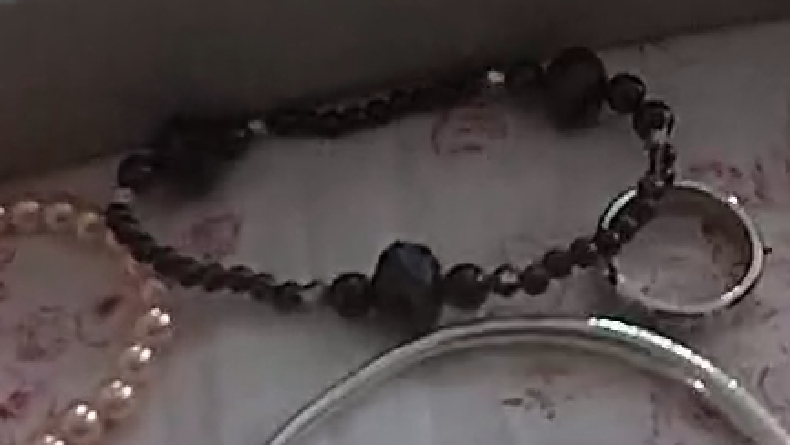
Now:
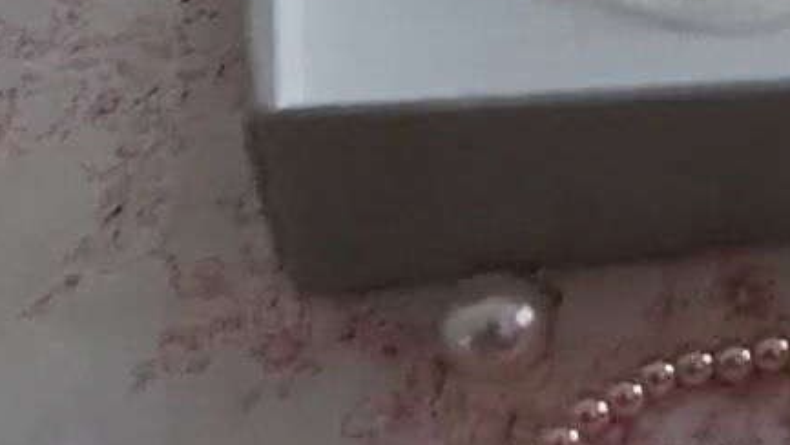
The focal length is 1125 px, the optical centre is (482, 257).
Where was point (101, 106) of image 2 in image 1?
out of view
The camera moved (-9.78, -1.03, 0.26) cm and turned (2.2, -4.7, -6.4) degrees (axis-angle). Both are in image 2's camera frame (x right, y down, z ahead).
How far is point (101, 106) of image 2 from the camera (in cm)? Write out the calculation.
Same point in image 1: out of view, so can't triangulate
Depth by eye: about 17.7 cm
